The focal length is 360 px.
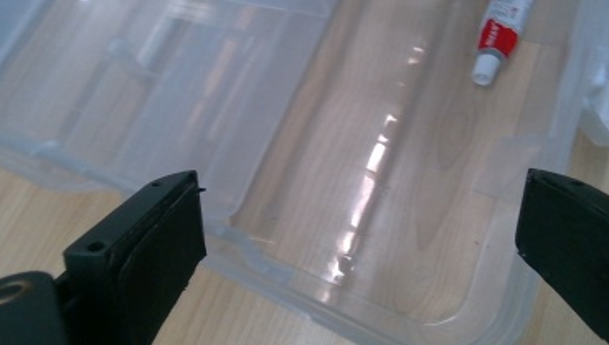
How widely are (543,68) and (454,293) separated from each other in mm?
166

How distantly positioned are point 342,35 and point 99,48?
0.258 meters

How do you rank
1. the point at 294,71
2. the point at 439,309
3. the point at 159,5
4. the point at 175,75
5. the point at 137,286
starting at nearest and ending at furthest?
the point at 137,286 → the point at 439,309 → the point at 294,71 → the point at 175,75 → the point at 159,5

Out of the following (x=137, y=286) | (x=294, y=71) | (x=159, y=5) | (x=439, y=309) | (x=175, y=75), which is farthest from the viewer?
(x=159, y=5)

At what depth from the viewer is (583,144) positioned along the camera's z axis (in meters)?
0.219

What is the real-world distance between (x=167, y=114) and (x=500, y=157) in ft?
0.896

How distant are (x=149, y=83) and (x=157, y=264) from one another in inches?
12.23

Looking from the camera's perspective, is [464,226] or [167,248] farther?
[464,226]

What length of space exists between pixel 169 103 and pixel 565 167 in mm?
313

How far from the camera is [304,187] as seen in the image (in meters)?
0.267

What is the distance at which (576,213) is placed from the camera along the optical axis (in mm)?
73

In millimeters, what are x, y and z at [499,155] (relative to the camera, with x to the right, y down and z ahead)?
(130, -11, 233)

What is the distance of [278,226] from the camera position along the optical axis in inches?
10.38

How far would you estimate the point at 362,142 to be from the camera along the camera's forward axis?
26.3 centimetres

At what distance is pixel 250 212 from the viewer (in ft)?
0.898

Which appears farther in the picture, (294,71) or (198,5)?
(198,5)

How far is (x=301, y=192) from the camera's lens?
0.266 meters

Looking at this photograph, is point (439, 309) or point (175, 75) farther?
point (175, 75)

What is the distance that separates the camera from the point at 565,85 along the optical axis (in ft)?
0.764

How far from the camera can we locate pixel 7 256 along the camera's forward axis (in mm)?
328

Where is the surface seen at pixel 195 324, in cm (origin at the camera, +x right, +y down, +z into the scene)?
(-7.7, 10.8, 26.0)

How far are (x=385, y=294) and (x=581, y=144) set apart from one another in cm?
15.9

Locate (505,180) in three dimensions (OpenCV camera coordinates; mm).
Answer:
(131, 5, 227)
